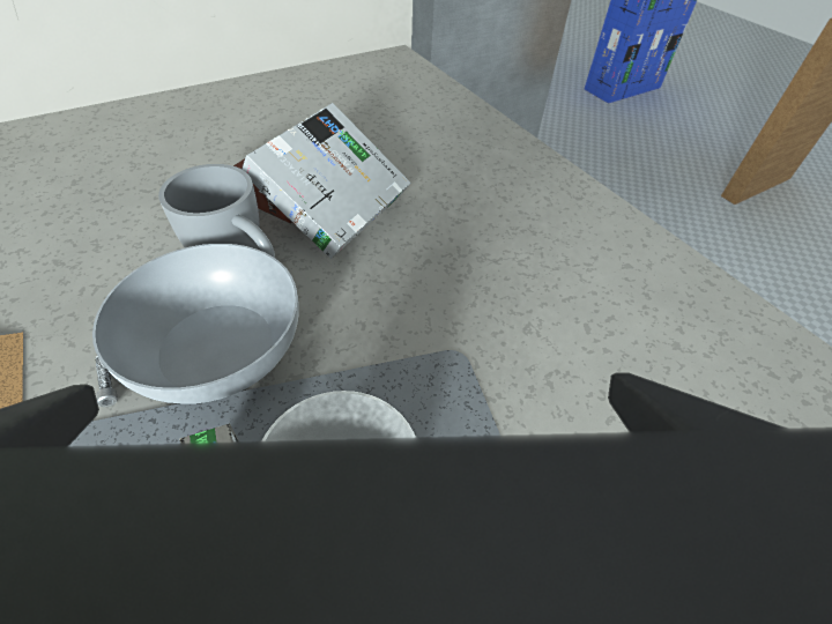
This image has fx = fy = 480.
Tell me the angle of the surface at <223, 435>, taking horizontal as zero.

1°

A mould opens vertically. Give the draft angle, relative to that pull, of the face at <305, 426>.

2°

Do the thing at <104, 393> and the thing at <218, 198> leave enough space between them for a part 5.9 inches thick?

no

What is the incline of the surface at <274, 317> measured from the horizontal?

40°

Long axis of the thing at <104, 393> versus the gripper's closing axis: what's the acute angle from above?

64°

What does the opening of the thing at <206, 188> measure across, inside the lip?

2.6 inches

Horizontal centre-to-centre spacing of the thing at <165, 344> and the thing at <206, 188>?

4.8 inches

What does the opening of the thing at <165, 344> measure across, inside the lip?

5.2 inches

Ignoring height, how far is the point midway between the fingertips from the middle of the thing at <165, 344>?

8.5 inches

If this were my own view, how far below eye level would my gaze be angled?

49°

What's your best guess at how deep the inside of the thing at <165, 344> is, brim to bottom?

1.8 inches

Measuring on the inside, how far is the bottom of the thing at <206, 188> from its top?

2.5 inches

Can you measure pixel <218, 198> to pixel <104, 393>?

7.9 inches

